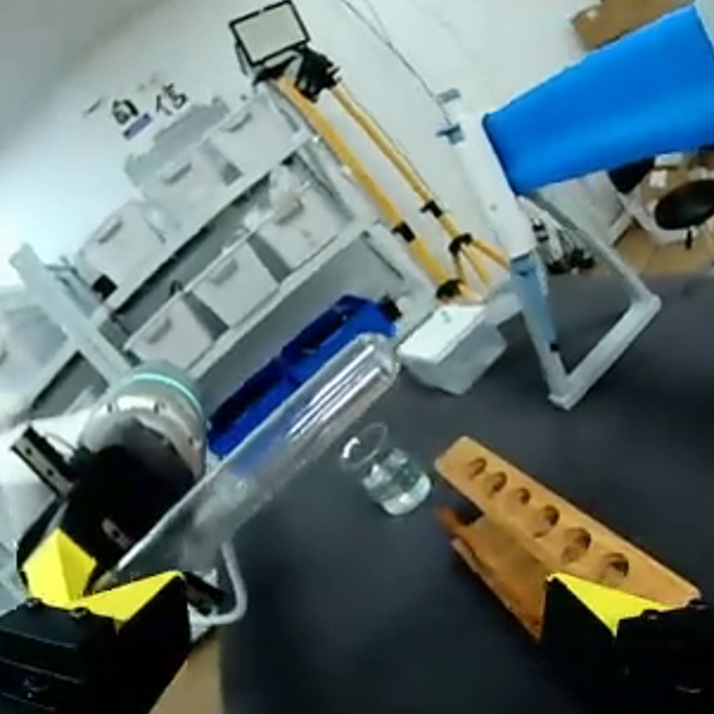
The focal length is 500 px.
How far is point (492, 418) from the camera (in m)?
0.550
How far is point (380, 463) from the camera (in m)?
0.495
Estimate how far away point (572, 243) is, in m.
2.596
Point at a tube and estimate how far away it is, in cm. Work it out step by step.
Location: (186, 539)
Endpoints: (234, 448), (276, 490)
Apparent size = √((276 - 234)² + (490 - 448)²) = 59 px
Physical size ≈ 2.0 cm
Distance from the camera = focal length × physical size / apparent size = 500 × 2.0 / 59 = 16.9 cm
